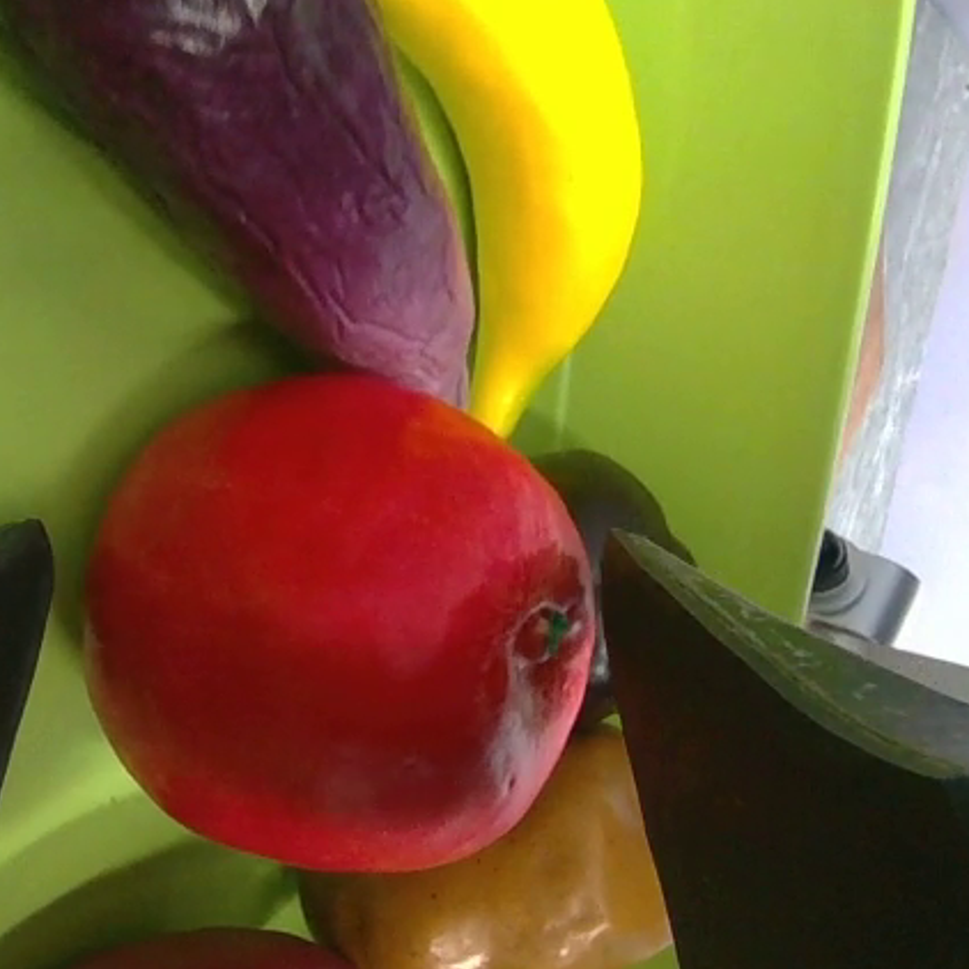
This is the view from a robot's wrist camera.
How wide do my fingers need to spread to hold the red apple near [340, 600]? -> Roughly 7.5 centimeters.
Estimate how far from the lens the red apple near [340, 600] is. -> I'd say 13.0 centimeters.
